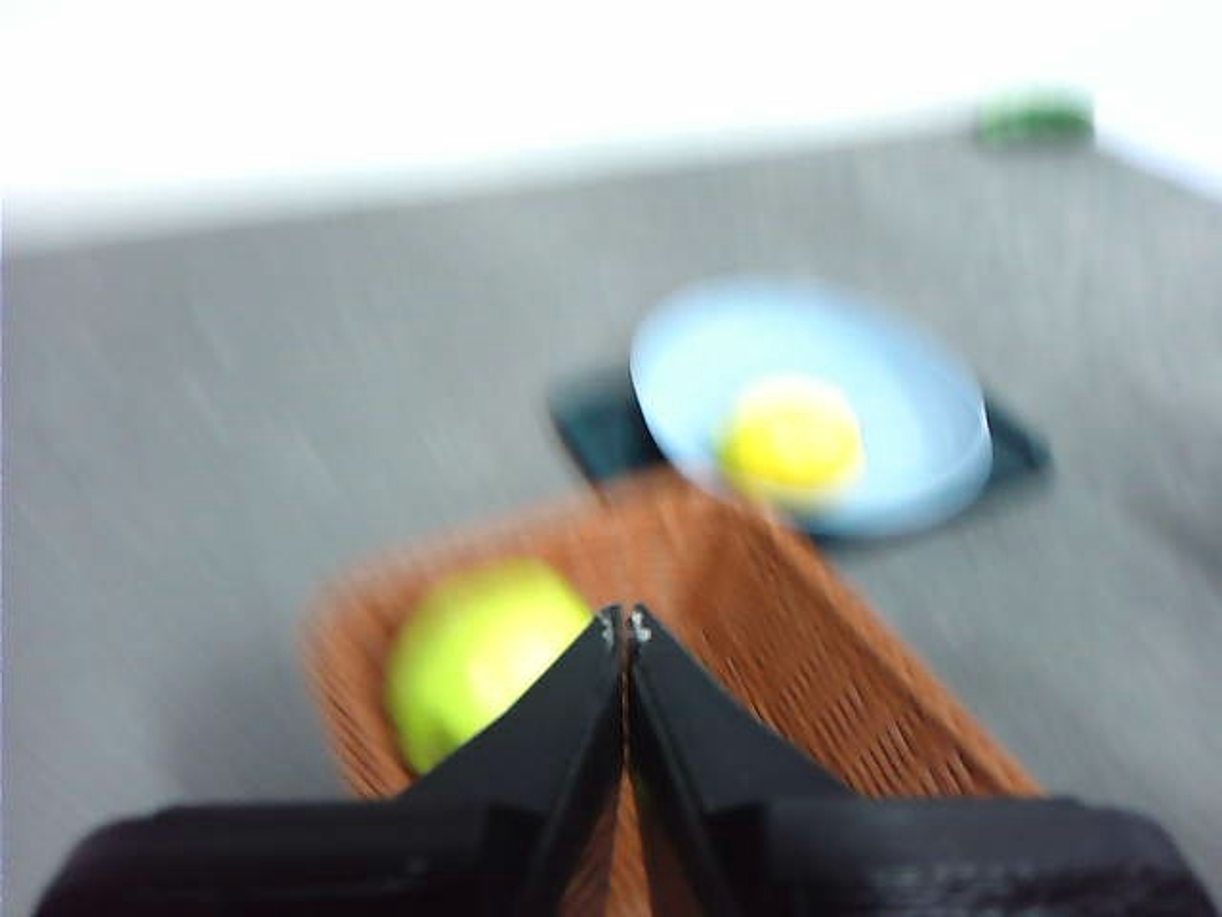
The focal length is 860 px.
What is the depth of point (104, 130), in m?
0.61
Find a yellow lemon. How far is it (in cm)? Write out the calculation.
Position in the image: (793, 436)
Edges: (725, 422), (858, 471)
Size in pixels = √((858 - 725)² + (471 - 422)²) = 142 px
Physical size ≈ 7.5 cm
Depth = focal length · physical size / size in pixels = 860 · 7.5 / 142 = 45.4 cm
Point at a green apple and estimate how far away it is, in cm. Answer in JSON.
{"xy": [480, 652], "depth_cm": 27.7}
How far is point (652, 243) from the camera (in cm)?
69.3
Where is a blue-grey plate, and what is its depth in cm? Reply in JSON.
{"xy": [917, 409], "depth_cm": 53.8}
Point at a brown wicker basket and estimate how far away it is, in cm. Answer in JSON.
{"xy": [764, 612], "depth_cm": 36.2}
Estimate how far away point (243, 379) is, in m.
0.51
